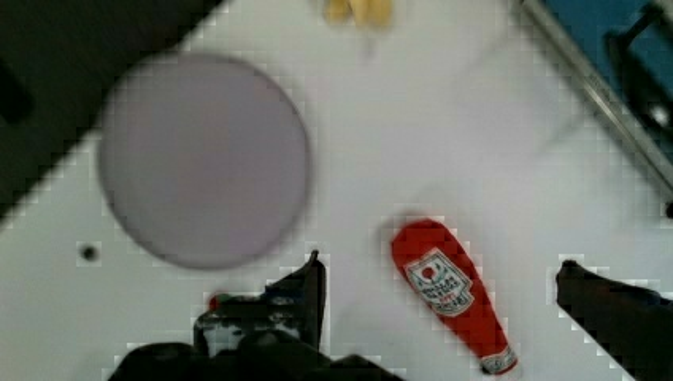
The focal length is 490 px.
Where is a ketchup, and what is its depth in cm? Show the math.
Location: (430, 257)
Opposite edges: (437, 313), (480, 281)
Size in the image = √((480 − 437)² + (313 − 281)²) = 54 px
Real size ≈ 5.9 cm
Depth = focal length × real size / size in the image = 490 × 5.9 / 54 = 53.5 cm
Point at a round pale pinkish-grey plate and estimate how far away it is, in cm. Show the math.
Location: (203, 157)
Opposite edges: (203, 54), (203, 267)
Size in the image = 267 − 54 = 213 px
Real size ≈ 23.9 cm
Depth = focal length × real size / size in the image = 490 × 23.9 / 213 = 55.0 cm
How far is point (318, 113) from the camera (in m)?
0.566
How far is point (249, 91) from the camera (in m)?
0.558
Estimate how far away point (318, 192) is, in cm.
56.9
